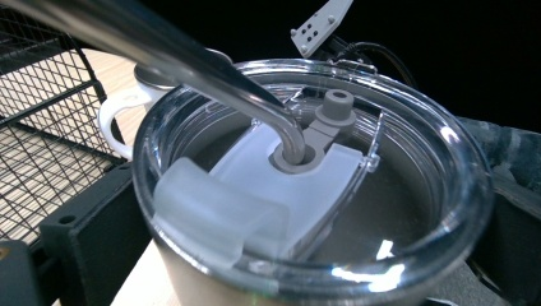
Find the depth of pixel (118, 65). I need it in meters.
0.474 m
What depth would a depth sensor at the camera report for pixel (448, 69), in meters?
0.334 m
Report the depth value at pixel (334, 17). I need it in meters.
0.244 m
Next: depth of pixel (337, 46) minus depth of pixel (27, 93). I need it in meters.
-0.129 m
